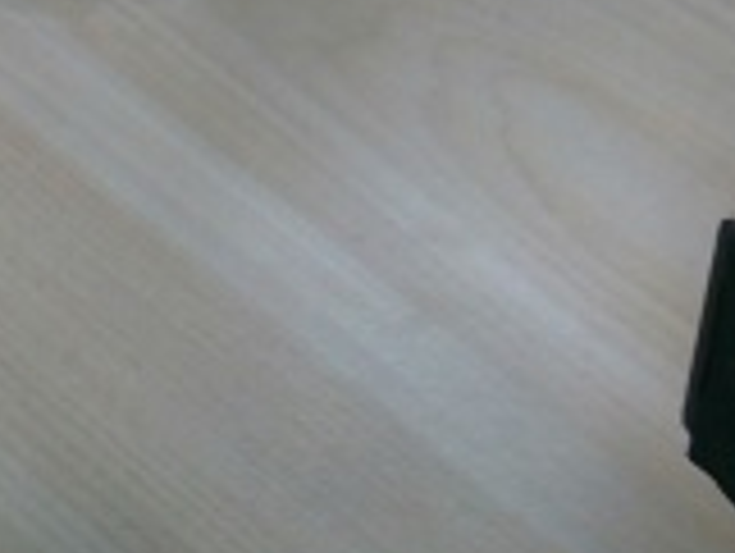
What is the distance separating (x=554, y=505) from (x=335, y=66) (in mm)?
87

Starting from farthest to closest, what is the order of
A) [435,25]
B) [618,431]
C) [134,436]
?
[435,25]
[618,431]
[134,436]

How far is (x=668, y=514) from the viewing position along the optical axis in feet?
0.580

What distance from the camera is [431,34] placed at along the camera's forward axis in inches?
8.03

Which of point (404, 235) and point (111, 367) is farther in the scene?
point (404, 235)

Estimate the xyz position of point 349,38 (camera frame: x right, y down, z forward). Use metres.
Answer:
(-0.004, -0.047, 0.199)

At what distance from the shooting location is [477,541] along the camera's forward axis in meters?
0.167

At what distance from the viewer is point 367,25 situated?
0.201 m

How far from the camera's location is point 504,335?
0.182 metres

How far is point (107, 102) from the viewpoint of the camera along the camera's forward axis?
7.10 inches

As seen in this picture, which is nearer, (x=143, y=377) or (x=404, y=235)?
(x=143, y=377)

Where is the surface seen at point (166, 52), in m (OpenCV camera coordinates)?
(-0.039, -0.043, 0.188)

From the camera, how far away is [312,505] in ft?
0.532

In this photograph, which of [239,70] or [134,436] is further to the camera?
[239,70]

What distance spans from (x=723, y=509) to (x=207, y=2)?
126 mm

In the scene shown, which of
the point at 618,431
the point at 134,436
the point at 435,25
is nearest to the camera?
the point at 134,436

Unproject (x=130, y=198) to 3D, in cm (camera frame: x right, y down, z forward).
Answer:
(-4.2, -1.4, 17.4)

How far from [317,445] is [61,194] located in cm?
6.2

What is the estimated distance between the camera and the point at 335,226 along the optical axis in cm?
18.2

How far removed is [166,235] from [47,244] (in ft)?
0.069

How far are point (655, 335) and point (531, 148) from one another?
0.040 m

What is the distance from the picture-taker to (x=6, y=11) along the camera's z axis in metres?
0.182
